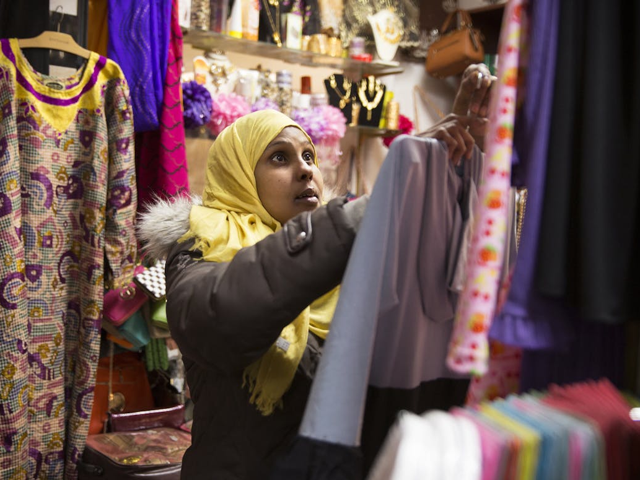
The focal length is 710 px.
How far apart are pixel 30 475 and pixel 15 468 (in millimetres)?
83

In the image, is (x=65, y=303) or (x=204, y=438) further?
(x=65, y=303)

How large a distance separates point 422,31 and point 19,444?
297 cm

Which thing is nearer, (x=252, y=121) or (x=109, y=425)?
(x=252, y=121)

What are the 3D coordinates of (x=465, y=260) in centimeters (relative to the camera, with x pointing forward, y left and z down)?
(99, -20, 3)

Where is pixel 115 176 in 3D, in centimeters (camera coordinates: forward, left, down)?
(254, 74, -23)

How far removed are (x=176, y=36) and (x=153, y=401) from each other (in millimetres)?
1482

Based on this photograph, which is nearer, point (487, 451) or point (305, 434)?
point (487, 451)

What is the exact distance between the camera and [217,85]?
123 inches

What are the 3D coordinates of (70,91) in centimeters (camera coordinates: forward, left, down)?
(247, 88, -52)

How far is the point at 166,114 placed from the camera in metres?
2.69

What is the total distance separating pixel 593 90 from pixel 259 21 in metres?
2.81

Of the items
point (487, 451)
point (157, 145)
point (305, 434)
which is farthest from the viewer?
point (157, 145)

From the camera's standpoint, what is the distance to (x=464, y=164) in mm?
1040

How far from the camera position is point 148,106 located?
2.63 meters

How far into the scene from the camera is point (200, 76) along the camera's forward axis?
3015 millimetres

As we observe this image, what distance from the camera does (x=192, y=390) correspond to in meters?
1.41

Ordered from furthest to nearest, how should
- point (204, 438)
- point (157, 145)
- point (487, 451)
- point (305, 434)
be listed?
1. point (157, 145)
2. point (204, 438)
3. point (305, 434)
4. point (487, 451)

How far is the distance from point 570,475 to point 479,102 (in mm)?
510

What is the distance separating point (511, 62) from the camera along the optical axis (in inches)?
32.1

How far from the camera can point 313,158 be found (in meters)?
1.65

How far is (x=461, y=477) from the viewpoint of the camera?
667 mm

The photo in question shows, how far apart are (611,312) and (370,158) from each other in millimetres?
3334
